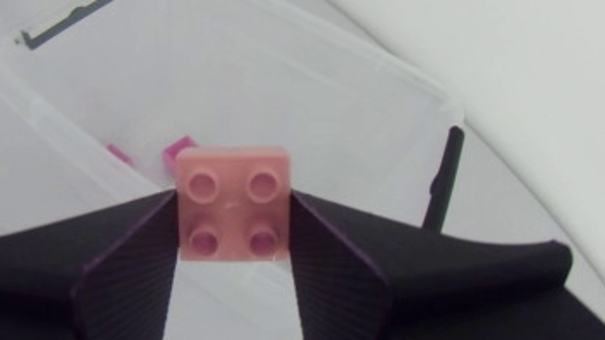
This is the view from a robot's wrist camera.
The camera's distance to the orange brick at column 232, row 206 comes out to 0.103 m.
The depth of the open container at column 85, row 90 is 0.290 m.
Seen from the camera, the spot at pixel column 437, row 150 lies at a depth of 0.243 m.
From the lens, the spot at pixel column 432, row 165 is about 0.236 m away.
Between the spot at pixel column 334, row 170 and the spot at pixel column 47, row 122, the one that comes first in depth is the spot at pixel column 47, row 122.
